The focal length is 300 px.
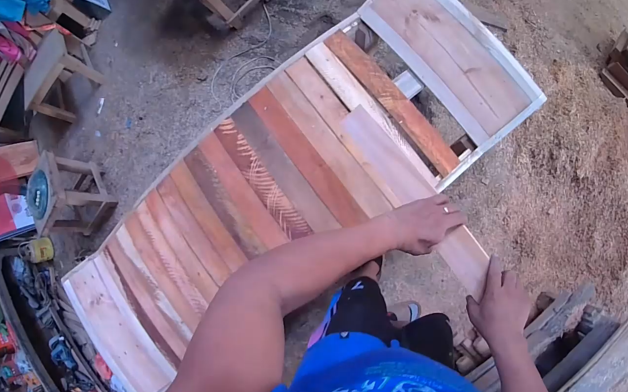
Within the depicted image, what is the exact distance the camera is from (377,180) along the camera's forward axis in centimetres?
84.4

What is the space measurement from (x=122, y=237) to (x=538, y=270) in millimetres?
1719

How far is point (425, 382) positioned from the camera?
0.935 ft

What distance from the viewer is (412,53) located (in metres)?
0.80

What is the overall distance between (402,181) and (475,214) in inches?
30.83

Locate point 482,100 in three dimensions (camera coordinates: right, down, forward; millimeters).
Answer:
(476, -271, 731)

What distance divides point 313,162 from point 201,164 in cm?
36.4

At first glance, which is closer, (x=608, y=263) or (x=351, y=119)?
(x=351, y=119)

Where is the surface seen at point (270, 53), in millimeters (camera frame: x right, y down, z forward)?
(-226, -684, 1342)

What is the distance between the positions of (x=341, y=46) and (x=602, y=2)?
2.21m

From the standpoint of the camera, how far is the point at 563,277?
0.96 meters

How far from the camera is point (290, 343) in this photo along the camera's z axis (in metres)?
1.25

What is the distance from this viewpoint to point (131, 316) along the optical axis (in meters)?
0.98

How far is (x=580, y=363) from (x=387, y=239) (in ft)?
2.22

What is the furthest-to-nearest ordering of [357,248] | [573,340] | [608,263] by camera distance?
[608,263]
[573,340]
[357,248]

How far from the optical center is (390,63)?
4.039ft

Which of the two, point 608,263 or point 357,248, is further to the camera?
point 608,263

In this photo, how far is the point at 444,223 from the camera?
466 millimetres

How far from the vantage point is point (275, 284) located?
33.2 centimetres

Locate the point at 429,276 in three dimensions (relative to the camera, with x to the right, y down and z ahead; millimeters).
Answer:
(494, 359, 1214)

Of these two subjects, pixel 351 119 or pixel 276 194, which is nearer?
pixel 351 119

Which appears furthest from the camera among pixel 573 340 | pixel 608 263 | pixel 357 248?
pixel 608 263

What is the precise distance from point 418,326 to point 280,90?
2.638 ft
